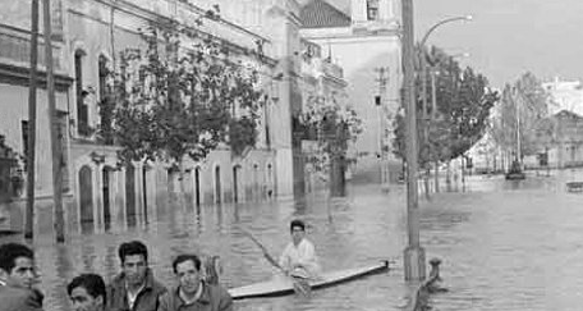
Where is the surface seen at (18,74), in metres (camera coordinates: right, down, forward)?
(-7.64, -2.26, 39.79)

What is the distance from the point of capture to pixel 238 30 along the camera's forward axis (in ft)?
220

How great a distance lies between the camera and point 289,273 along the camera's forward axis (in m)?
19.9

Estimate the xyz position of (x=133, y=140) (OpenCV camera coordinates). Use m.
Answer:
(-4.67, -0.46, 41.89)

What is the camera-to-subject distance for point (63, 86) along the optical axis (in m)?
43.5

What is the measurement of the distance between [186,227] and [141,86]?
556 cm

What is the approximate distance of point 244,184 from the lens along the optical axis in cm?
6884

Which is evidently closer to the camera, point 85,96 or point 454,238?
point 454,238

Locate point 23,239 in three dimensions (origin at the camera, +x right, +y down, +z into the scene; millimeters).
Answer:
(-6909, 2179, 36697)

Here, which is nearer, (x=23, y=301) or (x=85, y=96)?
(x=23, y=301)

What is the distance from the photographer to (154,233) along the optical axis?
1541 inches

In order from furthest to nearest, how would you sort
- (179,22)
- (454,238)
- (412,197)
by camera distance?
(179,22) → (454,238) → (412,197)

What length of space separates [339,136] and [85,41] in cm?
3254

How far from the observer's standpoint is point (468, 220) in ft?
134

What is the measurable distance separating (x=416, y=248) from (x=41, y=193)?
73.6ft

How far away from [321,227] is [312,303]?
21929 millimetres

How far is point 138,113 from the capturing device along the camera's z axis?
140ft

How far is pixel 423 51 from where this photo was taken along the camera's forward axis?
75.9 m

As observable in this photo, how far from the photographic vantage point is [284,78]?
78548 mm

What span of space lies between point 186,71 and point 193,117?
3.45 metres

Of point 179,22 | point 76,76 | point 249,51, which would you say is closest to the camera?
point 76,76

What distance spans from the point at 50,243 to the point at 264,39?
3894 cm

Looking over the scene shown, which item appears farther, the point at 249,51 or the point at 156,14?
the point at 249,51
